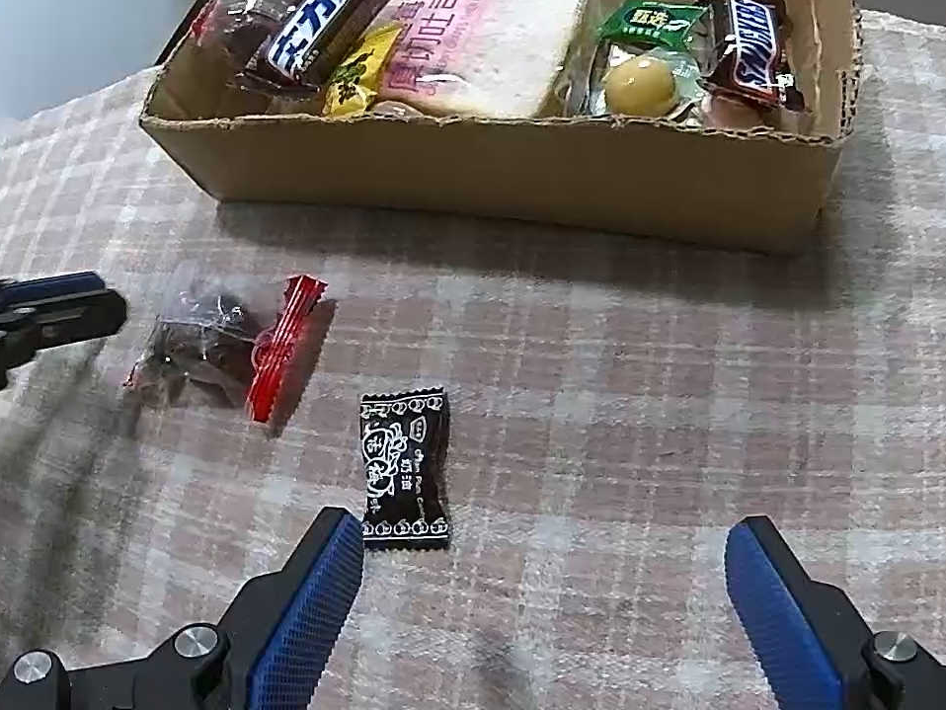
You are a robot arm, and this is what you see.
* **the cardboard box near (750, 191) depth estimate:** 159 millimeters.
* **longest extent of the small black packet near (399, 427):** 49 millimeters.
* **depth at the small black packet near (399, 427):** 186 millimeters.
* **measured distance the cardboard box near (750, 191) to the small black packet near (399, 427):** 126 millimeters.
